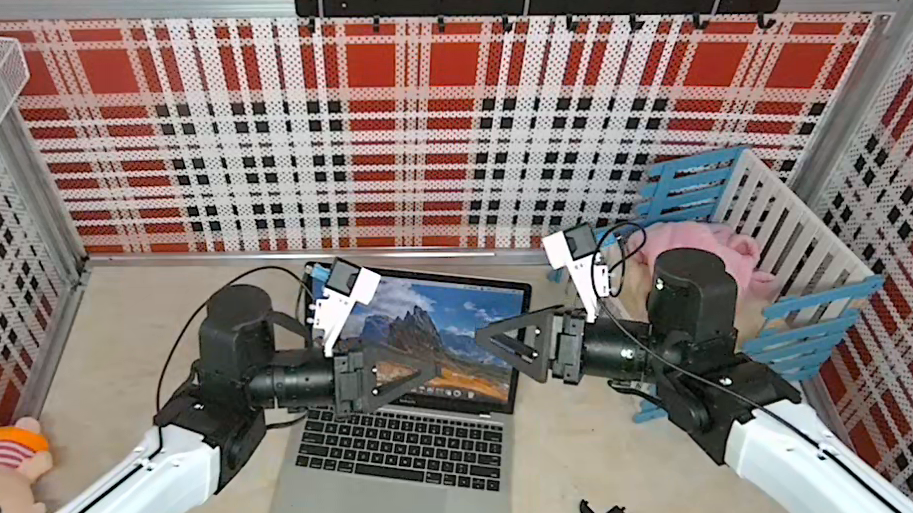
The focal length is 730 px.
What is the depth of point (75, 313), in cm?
118.1
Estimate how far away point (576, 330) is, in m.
0.651
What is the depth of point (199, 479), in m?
0.597
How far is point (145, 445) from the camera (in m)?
0.583
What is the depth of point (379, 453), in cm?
99.5
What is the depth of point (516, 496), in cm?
96.8
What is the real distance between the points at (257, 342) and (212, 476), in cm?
11.9
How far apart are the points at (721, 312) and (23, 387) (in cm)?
99.8
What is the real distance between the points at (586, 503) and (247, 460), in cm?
49.7
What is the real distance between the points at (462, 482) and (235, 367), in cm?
44.2
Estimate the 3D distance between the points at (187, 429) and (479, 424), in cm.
50.6
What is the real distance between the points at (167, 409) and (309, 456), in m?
0.360
